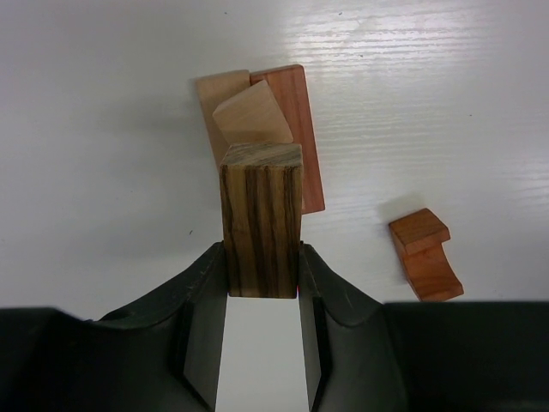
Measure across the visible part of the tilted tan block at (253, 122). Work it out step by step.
True span ~ 3.2 cm
Edge pixels: (224, 138), (280, 109)
Span in the image = sqrt((280 - 224)**2 + (138 - 109)**2) = 63 px
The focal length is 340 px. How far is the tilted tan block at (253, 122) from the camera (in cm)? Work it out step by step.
Distance from the camera = focal length * true span / span in the image = 340 * 3.2 / 63 = 17.3 cm
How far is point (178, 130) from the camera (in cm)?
20.5
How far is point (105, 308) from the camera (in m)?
0.262
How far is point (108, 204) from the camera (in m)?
0.224
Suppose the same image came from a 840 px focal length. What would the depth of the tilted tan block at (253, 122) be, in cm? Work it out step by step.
Distance from the camera = focal length * true span / span in the image = 840 * 3.2 / 63 = 42.7 cm
